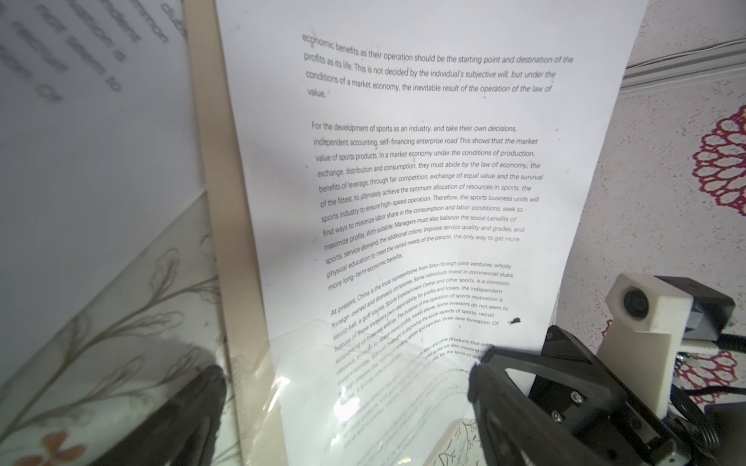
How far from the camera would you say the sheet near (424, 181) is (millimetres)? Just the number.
162
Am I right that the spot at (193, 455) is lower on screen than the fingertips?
yes
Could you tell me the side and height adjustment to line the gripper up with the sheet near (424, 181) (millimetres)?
48 to the right and 41 up
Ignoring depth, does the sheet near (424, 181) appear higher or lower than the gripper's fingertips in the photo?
higher
